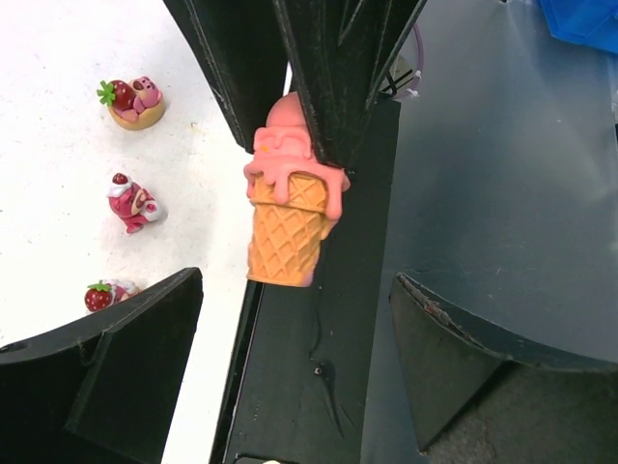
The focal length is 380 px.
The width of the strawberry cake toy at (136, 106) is 6.0 cm.
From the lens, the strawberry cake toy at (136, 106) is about 42.3 cm away.
